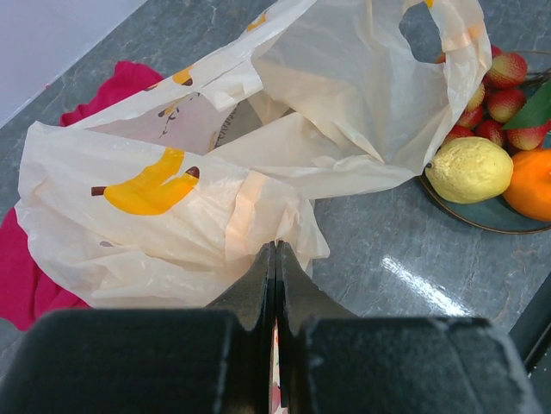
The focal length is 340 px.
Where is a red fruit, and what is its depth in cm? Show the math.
Position in the image: (505, 103)
Opposite edges: (495, 92), (516, 113)
Apparent size = √((516 - 495)² + (113 - 92)²) = 30 px
Actual size ≈ 3.3 cm
Distance from the camera = focal length · actual size / apparent size = 340 · 3.3 / 30 = 37.4 cm
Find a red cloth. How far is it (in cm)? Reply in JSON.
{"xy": [29, 293], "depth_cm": 40.8}
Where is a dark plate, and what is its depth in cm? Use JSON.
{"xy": [492, 215], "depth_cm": 38.4}
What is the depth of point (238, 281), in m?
0.10
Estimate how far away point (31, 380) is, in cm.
3.0
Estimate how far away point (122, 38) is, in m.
0.54
